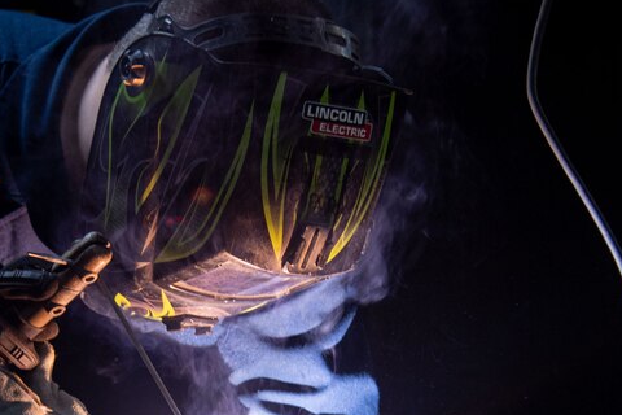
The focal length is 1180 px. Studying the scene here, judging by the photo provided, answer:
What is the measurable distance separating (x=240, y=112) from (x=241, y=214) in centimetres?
13

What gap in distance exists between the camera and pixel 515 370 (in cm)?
218

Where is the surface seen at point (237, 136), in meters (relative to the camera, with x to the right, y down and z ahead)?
(-0.09, -0.09, 1.44)

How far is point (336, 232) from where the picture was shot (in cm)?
151

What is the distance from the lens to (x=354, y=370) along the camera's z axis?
1.96m

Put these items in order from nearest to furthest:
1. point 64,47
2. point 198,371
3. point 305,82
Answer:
point 305,82 < point 64,47 < point 198,371

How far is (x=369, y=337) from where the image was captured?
214cm

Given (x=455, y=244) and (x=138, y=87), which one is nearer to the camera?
(x=138, y=87)

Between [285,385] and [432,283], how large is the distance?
381 mm

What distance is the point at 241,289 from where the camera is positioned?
1.57m

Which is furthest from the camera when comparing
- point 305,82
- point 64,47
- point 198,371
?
point 198,371

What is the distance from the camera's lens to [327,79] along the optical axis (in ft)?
4.76

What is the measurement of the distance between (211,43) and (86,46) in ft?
1.05

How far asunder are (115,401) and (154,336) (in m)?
0.14

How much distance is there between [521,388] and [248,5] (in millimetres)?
1014

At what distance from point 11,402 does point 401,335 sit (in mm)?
842

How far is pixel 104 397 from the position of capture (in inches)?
78.7

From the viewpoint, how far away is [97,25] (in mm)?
1710

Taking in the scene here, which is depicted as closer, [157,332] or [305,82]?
[305,82]

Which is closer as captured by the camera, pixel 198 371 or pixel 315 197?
pixel 315 197

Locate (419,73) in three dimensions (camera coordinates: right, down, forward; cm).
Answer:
(20, -25, 220)

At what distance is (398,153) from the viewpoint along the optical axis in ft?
7.11

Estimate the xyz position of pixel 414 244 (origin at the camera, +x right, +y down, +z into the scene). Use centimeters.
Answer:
(19, 7, 213)
